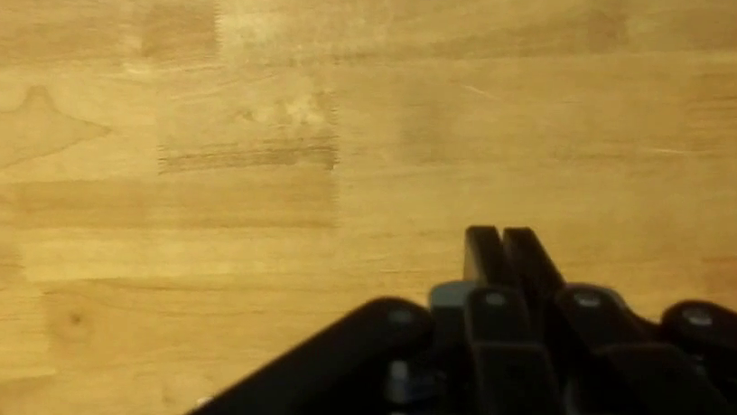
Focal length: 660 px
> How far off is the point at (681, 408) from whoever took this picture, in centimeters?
9
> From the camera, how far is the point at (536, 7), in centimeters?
47
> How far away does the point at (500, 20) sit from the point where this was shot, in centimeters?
47
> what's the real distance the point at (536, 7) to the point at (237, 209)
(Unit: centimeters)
27
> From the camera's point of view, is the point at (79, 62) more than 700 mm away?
No
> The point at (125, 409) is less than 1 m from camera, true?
Yes
